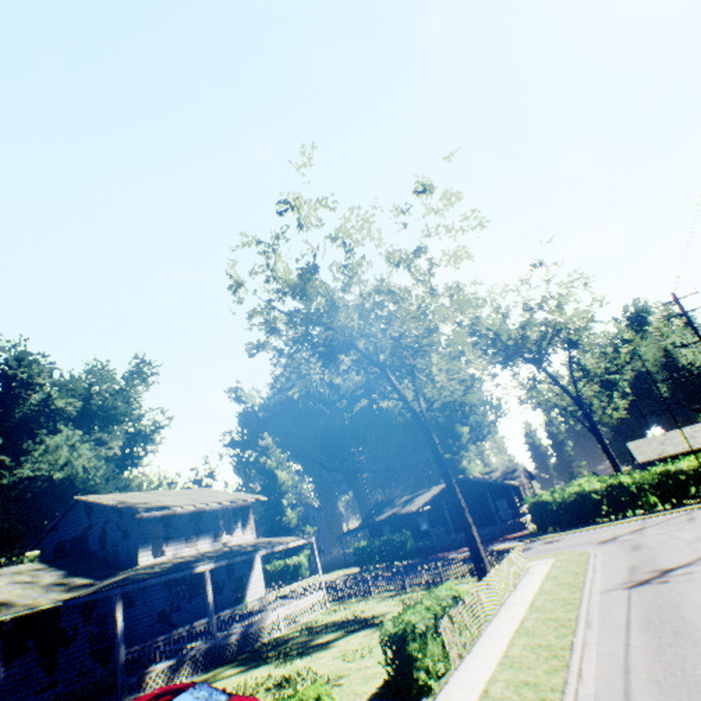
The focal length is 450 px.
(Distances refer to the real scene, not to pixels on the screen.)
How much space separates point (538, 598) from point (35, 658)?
21.5m

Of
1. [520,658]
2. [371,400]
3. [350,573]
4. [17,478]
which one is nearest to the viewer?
[520,658]

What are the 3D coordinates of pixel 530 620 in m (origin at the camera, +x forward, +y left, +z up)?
(15.91, -6.08, -9.32)

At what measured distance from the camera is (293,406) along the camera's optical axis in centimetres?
7822

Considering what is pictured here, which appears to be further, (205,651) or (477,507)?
(477,507)

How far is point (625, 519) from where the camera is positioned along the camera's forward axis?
3580cm

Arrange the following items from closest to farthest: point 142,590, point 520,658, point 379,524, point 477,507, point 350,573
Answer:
point 520,658, point 142,590, point 350,573, point 477,507, point 379,524

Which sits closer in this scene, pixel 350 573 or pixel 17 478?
pixel 17 478

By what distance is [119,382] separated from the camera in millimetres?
51674

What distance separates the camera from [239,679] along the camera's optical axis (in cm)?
1759

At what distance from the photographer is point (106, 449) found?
40.4 metres

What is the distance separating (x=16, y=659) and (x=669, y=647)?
23.5m

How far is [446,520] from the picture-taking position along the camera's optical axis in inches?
2190

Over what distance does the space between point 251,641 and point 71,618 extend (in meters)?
9.40

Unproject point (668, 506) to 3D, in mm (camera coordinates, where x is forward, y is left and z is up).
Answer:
(37717, -25046, -12506)

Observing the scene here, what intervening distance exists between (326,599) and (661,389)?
70.2 metres

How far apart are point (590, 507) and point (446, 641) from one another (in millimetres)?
30804

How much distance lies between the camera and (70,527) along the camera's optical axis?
91.4 ft

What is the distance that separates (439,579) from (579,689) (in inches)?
733

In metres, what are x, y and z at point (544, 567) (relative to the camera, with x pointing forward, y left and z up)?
(24.59, -10.12, -11.57)

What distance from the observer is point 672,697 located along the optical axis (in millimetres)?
9257

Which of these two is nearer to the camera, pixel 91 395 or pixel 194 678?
pixel 194 678

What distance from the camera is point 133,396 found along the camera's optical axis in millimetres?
45432
